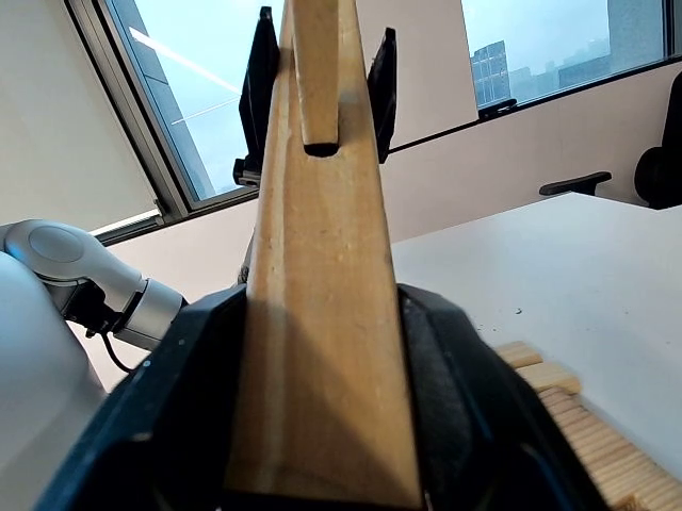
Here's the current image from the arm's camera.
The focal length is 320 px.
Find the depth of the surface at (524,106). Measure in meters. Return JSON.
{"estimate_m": 1.23}
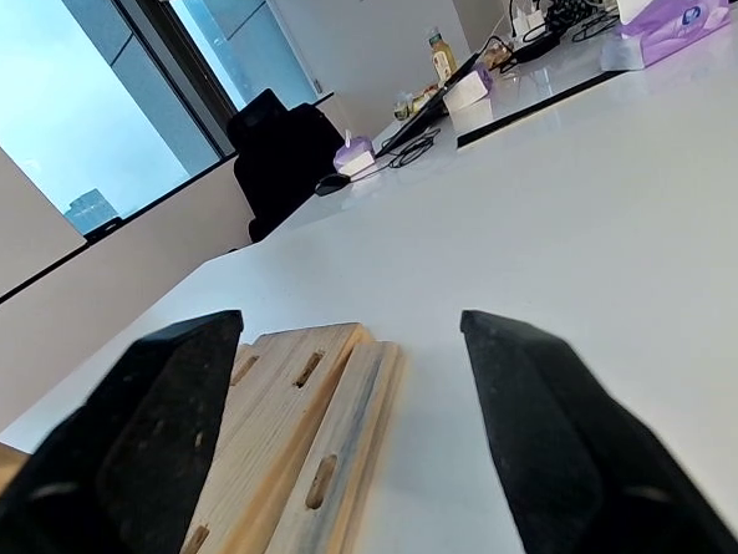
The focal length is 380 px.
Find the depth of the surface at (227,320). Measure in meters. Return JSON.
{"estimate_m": 0.09}
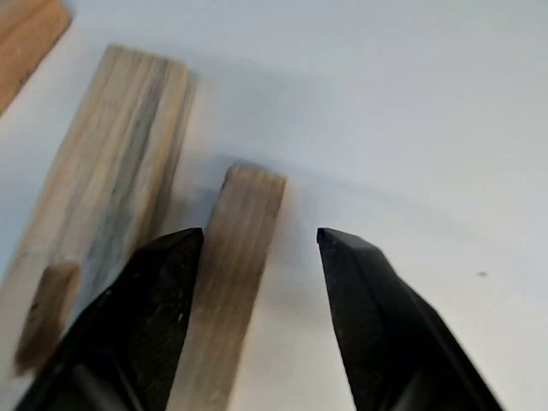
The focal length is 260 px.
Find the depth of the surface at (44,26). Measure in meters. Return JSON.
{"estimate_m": 0.13}
